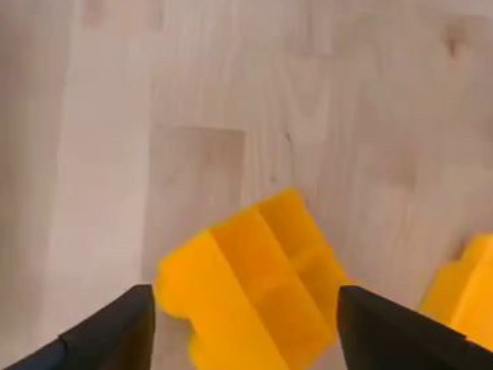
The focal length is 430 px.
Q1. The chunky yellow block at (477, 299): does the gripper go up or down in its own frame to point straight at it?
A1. down

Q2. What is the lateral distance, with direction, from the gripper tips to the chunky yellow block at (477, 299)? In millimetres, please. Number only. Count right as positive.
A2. +110

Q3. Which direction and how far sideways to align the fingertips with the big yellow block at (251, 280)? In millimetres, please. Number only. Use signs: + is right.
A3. +5

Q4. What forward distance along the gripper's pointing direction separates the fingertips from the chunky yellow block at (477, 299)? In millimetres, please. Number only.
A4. 73

